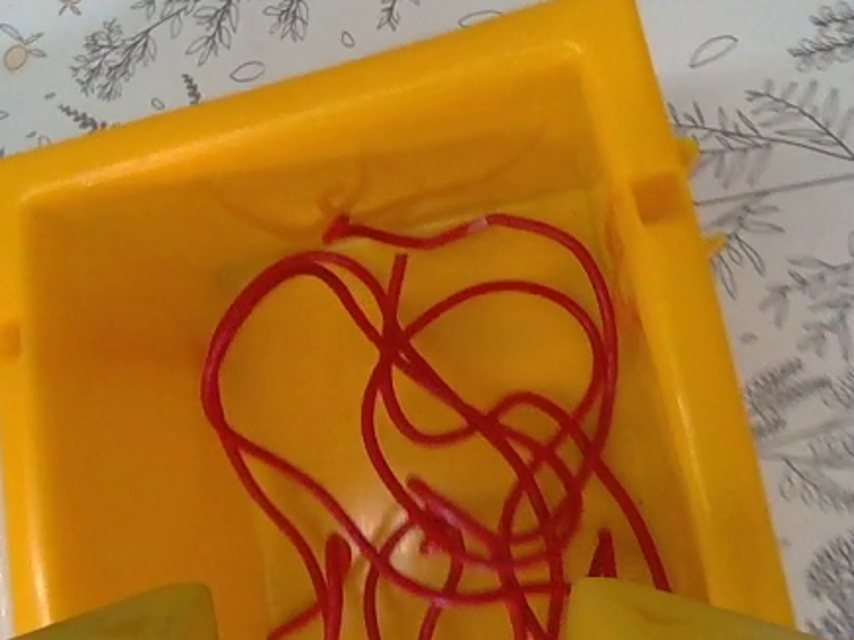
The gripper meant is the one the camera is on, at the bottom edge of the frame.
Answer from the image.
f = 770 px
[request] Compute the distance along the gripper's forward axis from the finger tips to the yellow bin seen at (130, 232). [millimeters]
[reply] Around 72 millimeters to go.
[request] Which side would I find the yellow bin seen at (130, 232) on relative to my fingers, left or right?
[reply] Going by the photo, left.
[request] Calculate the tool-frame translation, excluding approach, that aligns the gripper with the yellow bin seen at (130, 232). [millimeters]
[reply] The gripper should go 49 millimeters to the left and 25 millimeters up.
